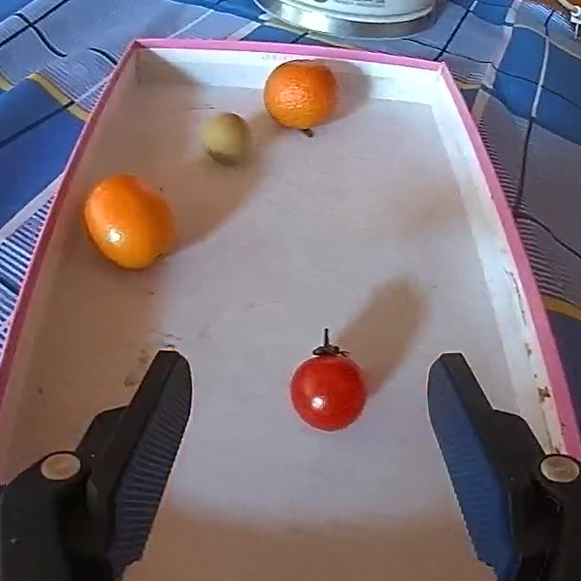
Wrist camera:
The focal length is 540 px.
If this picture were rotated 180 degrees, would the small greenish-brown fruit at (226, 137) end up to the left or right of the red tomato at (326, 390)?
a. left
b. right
b
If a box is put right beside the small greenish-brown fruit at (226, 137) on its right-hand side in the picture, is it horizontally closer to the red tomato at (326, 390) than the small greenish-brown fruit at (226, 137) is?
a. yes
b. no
a
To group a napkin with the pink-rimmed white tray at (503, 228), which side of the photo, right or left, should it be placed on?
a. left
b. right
b
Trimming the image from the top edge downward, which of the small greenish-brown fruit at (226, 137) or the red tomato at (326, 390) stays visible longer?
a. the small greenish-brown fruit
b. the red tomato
b
